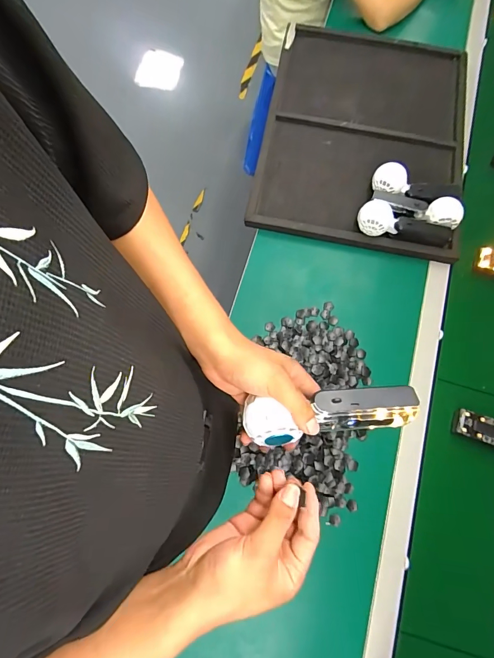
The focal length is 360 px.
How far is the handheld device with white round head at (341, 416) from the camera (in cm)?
35.9
